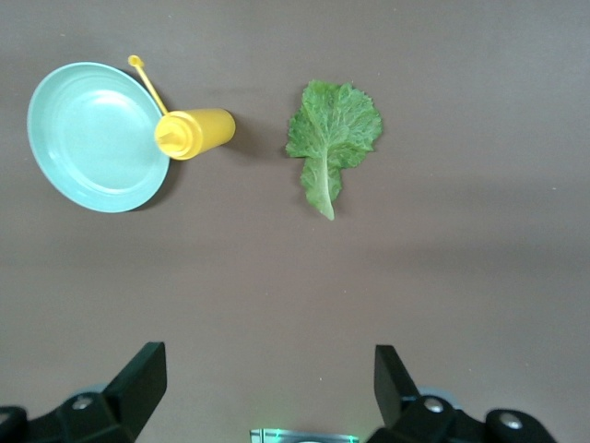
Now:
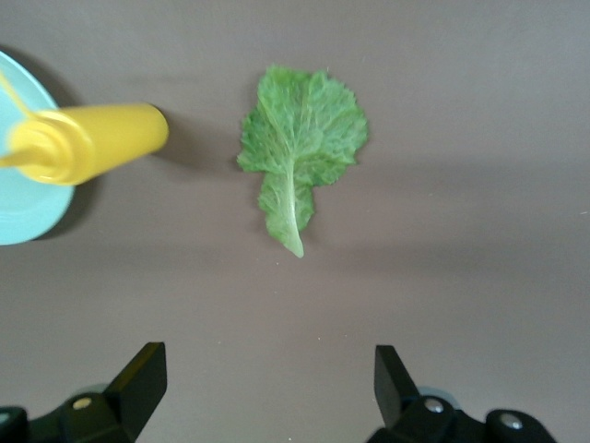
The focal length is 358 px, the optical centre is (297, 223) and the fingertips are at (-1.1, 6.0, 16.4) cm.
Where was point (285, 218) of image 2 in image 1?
[321, 191]
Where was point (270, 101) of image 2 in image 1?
[311, 105]
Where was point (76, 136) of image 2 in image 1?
[194, 127]
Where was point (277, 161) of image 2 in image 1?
[315, 148]
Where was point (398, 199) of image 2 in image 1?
[406, 178]
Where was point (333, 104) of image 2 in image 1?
[356, 107]
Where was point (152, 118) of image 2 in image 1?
[225, 119]
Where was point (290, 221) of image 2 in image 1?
[325, 193]
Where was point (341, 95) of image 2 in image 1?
[362, 100]
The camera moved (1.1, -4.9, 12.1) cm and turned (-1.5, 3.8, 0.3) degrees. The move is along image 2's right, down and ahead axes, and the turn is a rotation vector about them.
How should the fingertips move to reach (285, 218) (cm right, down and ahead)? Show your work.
In image 1: (321, 191)
Lens distortion: small
With the camera's turn undone = (321, 191) rotated by (1.5, -3.8, -0.3) degrees = (297, 182)
Shift in y = 182 - 218 = -36 px
Pixels from centre = 182 - 223 = -41 px
Depth = (focal length · move down - pixels from centre · move ahead) / shift = (358 · (-4.9) - (-41) · 12.1) / (-36) = (-1754.2 - (-496.1)) / (-36) = -1258.1 / (-36) = 34.9 cm
Right of the camera = (x - centre x) · depth / focal length = (285 - 297) · 34.9 / 358 = -1.2 cm
Down from the camera = (y - centre y) · depth / focal length = (218 - 223) · 34.9 / 358 = -0.5 cm
From the fingertips = (right, down, depth) - fingertips = (-1.2, -0.5, 34.9) - (-1.1, 6.0, 16.4) = (-0.1, -6.5, 18.5) cm
Would the fingertips close on that exact spot? no
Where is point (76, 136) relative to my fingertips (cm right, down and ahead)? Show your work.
In image 1: (194, 127)
Lens distortion: small
With the camera's turn undone = (194, 127) rotated by (1.5, -3.8, -0.3) degrees = (166, 115)
Shift in x = 166 - 76 = 90 px
Pixels from centre = 166 - 297 = -131 px
Depth = (focal length · move right - pixels from centre · move ahead) / shift = (358 · 1.1 - (-131) · 12.1) / 90 = (393.8 - (-1585.1)) / 90 = 1978.9 / 90 = 22.0 cm
Right of the camera = (x - centre x) · depth / focal length = (76 - 297) · 22.0 / 358 = -13.6 cm
Down from the camera = (y - centre y) · depth / focal length = (136 - 223) · 22.0 / 358 = -5.3 cm
From the fingertips = (right, down, depth) - fingertips = (-13.6, -5.3, 22.0) - (-1.1, 6.0, 16.4) = (-12.5, -11.3, 5.6) cm
Would the fingertips close on that exact spot? no
